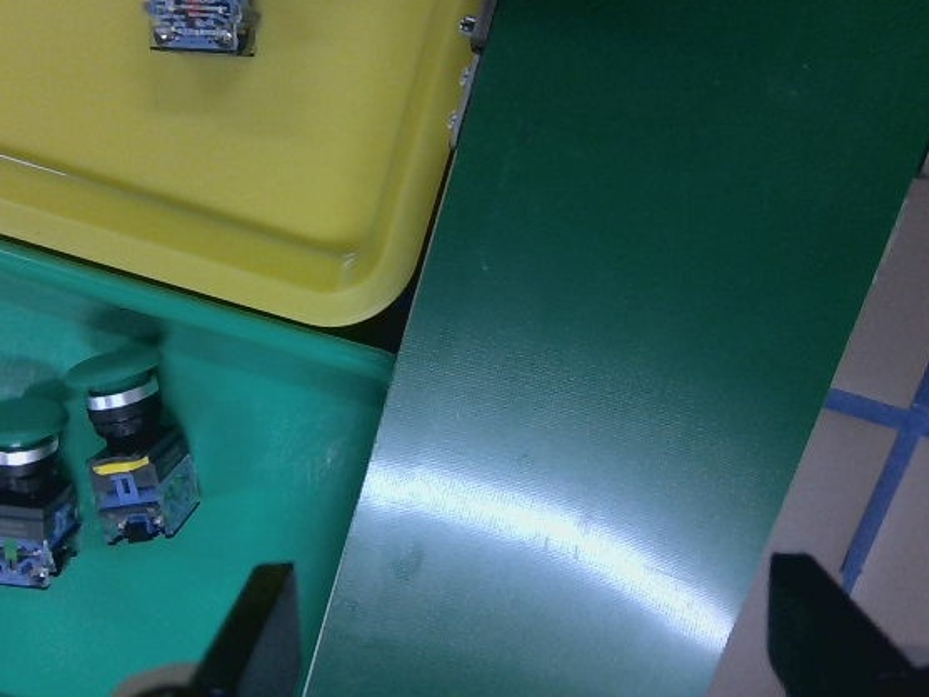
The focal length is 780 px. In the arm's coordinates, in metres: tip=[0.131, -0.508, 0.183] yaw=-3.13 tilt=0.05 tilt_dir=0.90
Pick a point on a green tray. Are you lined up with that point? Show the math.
Green tray: at (276, 401)
Going straight down, the gripper lands at: (514, 409)
Offset right in the image ≈ -0.106 m
Offset up in the image ≈ -0.015 m
Image right, in the arm's axes = (cos(yaw), sin(yaw)) = (cos(-3.13), sin(-3.13)) = (-1.000, -0.012)
Image up, in the arm's axes = (-sin(yaw), cos(yaw)) = (0.012, -1.000)
Move = offset right · image right + offset up · image up = -0.106 · (-1.000, -0.012) + (-0.015) · (0.012, -1.000) = (0.106, 0.016) m
New position = tip + move = (0.131, -0.508) + (0.106, 0.016) = (0.237, -0.492) m
Length of the move = √(0.106² + 0.016²) = 0.107 m
Lined up (within 0.02 m)? 0.107 ≥ 0.02, so no
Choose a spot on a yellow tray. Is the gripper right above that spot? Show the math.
Yellow tray: at (269, 180)
Going straight down, the gripper lands at: (514, 409)
Offset right in the image ≈ -0.102 m
Offset up in the image ≈ 0.083 m
Image right, in the arm's axes = (cos(yaw), sin(yaw)) = (cos(-3.13), sin(-3.13)) = (-1.000, -0.012)
Image up, in the arm's axes = (-sin(yaw), cos(yaw)) = (0.012, -1.000)
Move = offset right · image right + offset up · image up = -0.102 · (-1.000, -0.012) + 0.083 · (0.012, -1.000) = (0.103, -0.082) m
New position = tip + move = (0.131, -0.508) + (0.103, -0.082) = (0.234, -0.590) m
Length of the move = √(0.103² + (-0.082)²) = 0.132 m
Lined up (within 0.02 m)? 0.132 ≥ 0.02, so no
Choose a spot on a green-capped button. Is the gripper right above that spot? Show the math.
Green-capped button: at (17, 422)
Going straight down, the gripper lands at: (514, 409)
Offset right in the image ≈ -0.208 m
Offset up in the image ≈ -0.015 m
Image right, in the arm's axes = (cos(yaw), sin(yaw)) = (cos(-3.13), sin(-3.13)) = (-1.000, -0.012)
Image up, in the arm's axes = (-sin(yaw), cos(yaw)) = (0.012, -1.000)
Move = offset right · image right + offset up · image up = -0.208 · (-1.000, -0.012) + (-0.015) · (0.012, -1.000) = (0.208, 0.017) m
New position = tip + move = (0.131, -0.508) + (0.208, 0.017) = (0.339, -0.491) m
Length of the move = √(0.208² + 0.017²) = 0.209 m
Lined up (within 0.02 m)? 0.209 ≥ 0.02, so no
